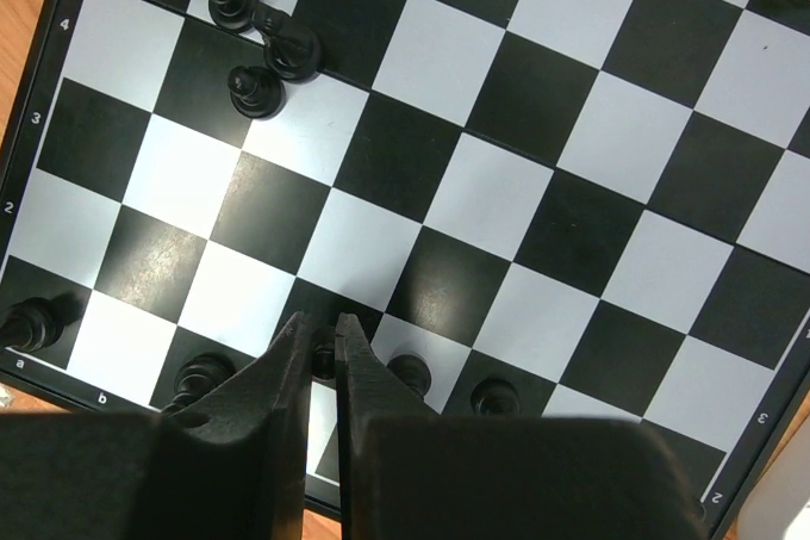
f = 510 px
Hey, how wide's the black pawn at (x=255, y=84) in centimeters?
It's about 1.6 cm across.
camera to the board at (x=546, y=184) distance pls
In centimeters, please.
About 16.2 cm from the camera.
Distance of the black pawn at (x=255, y=84) from the lens in centimeters?
Approximately 15.3 cm.
